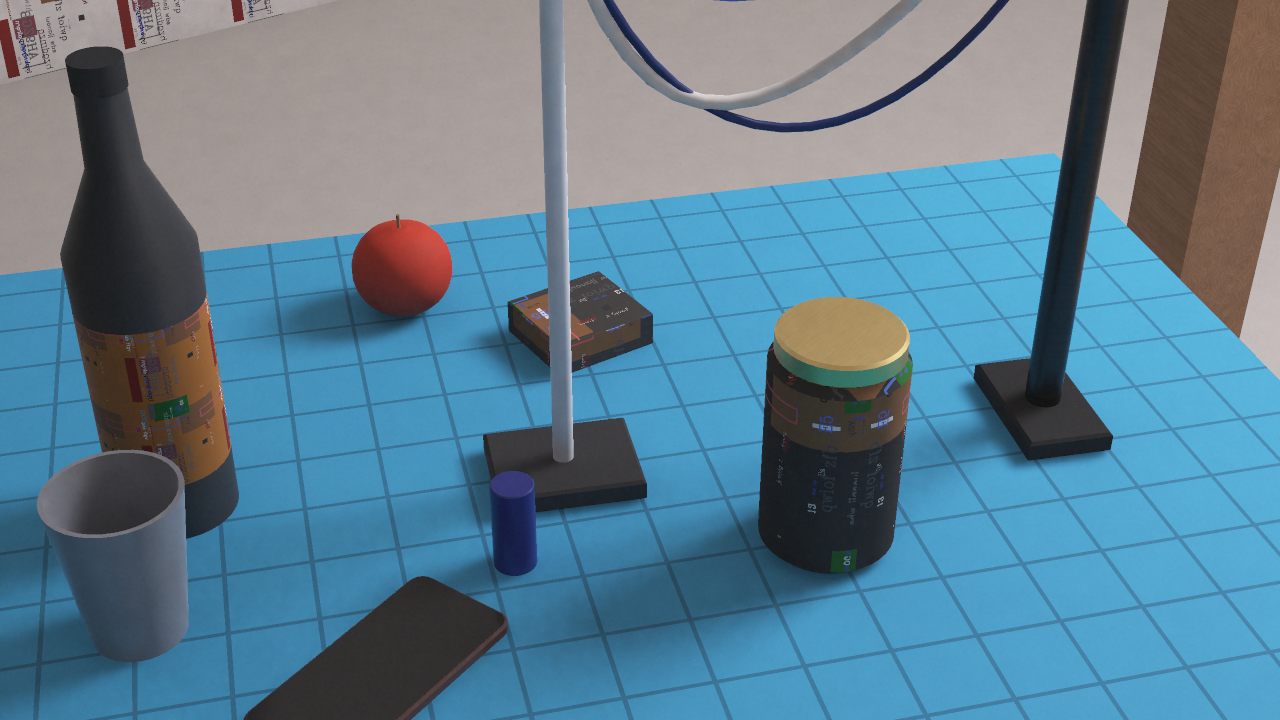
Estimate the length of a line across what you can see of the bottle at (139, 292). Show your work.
Physical size ≈ 7.4 cm
Edge pixels: (71, 306), (203, 279)
Size in the image = sqrt((203 - 71)^2 + (306 - 279)^2) = 135 px
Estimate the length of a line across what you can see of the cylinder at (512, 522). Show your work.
Physical size ≈ 6.4 cm
Edge pixels: (511, 471), (515, 575)
Size in the image = sqrt((515 - 511)^2 + (575 - 471)^2) = 104 px
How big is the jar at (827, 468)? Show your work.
Physical size ≈ 16.3 cm
Edge pixels: (816, 571), (847, 297)
Size in the image = sqrt((847 - 816)^2 + (571 - 297)^2) = 276 px
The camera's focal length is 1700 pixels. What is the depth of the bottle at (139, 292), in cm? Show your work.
Distance = focal length * physical size / size in the image = 1700 * 7.4 / 135 = 93.2 cm
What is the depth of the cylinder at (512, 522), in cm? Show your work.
Distance = focal length * physical size / size in the image = 1700 * 6.4 / 104 = 104.6 cm
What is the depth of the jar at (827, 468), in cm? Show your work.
Distance = focal length * physical size / size in the image = 1700 * 16.3 / 276 = 100.4 cm
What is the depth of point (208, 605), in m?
0.992
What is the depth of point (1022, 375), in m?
1.167
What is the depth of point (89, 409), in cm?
115.5
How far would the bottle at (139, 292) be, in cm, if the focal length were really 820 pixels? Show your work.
Distance = focal length * physical size / size in the image = 820 * 7.4 / 135 = 44.9 cm
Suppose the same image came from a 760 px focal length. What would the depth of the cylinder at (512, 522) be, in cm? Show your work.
Distance = focal length * physical size / size in the image = 760 * 6.4 / 104 = 46.8 cm
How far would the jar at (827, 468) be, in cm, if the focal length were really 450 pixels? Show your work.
Distance = focal length * physical size / size in the image = 450 * 16.3 / 276 = 26.6 cm
